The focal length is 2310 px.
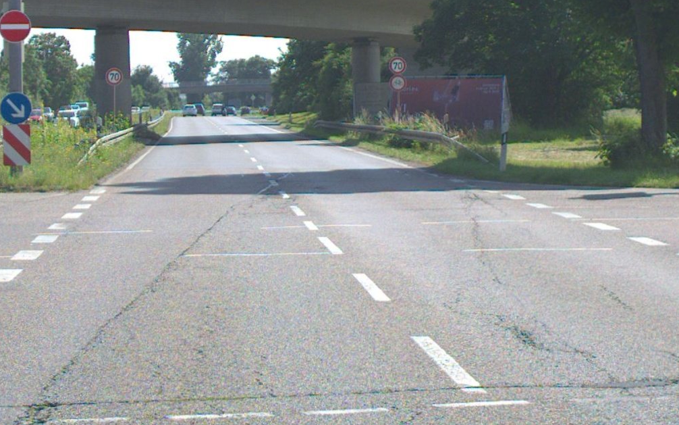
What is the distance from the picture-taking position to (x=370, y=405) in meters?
11.9

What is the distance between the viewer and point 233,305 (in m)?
17.9

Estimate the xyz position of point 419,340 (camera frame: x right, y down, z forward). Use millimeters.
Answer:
(522, 825, 15168)

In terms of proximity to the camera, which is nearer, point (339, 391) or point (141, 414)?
point (141, 414)

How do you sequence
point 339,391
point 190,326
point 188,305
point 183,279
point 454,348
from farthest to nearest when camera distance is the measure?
point 183,279
point 188,305
point 190,326
point 454,348
point 339,391

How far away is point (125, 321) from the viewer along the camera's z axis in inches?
652

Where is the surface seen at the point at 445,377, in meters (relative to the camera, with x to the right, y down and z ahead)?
(0.59, 0.92, 13.07)

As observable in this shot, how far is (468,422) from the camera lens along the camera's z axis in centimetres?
1125

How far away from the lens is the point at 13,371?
43.6 ft

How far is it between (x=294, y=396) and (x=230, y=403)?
0.45m

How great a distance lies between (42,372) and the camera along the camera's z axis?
43.5 feet

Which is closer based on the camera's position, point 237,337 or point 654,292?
point 237,337

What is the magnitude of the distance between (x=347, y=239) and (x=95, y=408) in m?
14.9

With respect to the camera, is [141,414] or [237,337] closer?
[141,414]

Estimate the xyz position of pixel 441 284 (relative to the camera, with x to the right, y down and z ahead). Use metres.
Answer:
(0.87, 0.61, 19.97)

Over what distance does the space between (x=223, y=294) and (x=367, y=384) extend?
20.7ft

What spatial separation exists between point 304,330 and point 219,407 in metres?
4.06

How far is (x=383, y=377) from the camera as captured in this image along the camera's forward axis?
1305 cm

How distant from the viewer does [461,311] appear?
678 inches

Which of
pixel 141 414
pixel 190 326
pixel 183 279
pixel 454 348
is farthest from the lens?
pixel 183 279

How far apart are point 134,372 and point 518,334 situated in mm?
3382

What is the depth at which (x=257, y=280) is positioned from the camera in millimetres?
20551

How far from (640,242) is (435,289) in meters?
6.73
